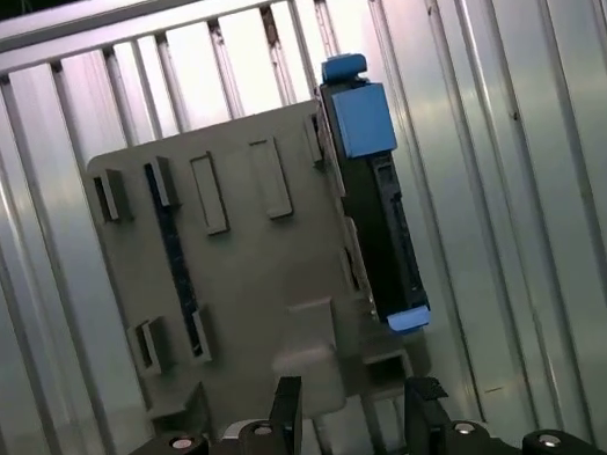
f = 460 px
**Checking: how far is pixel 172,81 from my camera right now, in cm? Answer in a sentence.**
Judging by eye, pixel 172,81 is 34.6 cm from the camera.

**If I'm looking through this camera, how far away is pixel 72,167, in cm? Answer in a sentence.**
The image puts pixel 72,167 at a depth of 34.8 cm.

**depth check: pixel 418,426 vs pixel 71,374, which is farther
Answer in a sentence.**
Of pixel 418,426 and pixel 71,374, the one with the larger depth is pixel 71,374.

